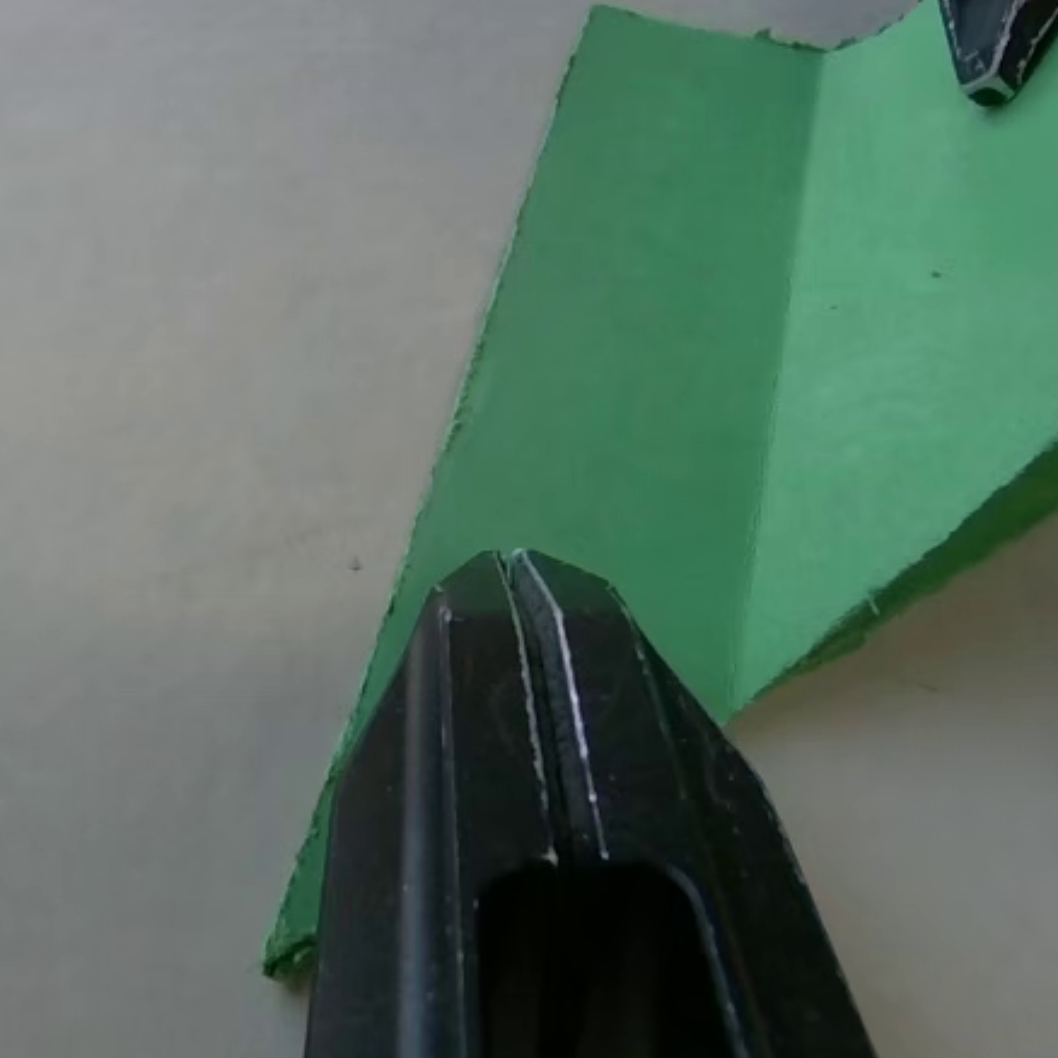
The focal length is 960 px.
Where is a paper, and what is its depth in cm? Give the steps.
Location: (803, 341)
Endpoints: (488, 316), (1055, 507)
Size in the image = sqrt((1055 - 488)**2 + (507 - 316)**2) = 598 px
Real size ~ 6.8 cm
Depth = focal length * real size / size in the image = 960 * 6.8 / 598 = 10.9 cm
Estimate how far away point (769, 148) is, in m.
0.138
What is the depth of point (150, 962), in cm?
7.9
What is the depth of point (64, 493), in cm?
10.5
